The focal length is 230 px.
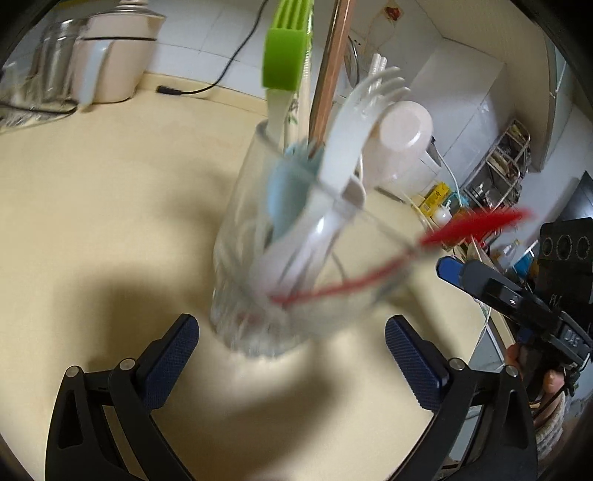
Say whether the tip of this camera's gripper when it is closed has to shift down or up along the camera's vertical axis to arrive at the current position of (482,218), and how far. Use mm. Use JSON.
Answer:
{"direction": "up", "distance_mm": 44}

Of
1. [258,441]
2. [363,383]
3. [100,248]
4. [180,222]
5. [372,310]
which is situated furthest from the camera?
[372,310]

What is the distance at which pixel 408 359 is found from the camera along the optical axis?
7.9 centimetres

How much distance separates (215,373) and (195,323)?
0.035 meters

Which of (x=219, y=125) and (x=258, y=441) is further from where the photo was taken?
(x=219, y=125)

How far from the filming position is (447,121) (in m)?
0.520

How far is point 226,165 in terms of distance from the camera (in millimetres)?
273

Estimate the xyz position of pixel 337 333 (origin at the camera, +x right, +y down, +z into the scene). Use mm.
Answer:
(38, 66, 171)

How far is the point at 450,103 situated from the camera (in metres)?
0.496

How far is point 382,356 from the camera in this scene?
0.174m

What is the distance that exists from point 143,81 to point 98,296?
21.03 inches

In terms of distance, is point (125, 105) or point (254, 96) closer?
point (125, 105)

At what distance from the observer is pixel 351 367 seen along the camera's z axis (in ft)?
0.502

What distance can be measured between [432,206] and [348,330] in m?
0.678

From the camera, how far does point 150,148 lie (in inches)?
8.76

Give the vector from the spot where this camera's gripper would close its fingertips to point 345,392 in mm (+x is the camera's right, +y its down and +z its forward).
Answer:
(39, 66, 5)

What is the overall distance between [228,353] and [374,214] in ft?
1.199

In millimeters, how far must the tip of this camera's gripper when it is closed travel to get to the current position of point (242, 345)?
35

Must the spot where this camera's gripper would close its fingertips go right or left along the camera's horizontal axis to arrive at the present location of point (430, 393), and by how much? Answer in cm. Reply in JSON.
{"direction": "right", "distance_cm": 5.0}

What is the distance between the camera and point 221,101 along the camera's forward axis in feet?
1.554

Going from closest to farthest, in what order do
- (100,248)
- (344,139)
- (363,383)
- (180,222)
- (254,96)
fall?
(344,139), (100,248), (363,383), (180,222), (254,96)

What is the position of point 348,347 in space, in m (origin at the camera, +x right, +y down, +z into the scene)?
(0.046, 0.078, 0.166)

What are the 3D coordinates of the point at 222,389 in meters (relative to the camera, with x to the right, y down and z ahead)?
(-0.037, 0.076, 0.104)

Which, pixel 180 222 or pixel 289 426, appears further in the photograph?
pixel 180 222

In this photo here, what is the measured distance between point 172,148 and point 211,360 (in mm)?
255

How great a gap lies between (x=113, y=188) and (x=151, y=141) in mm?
117

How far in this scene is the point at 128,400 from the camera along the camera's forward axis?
4.3cm
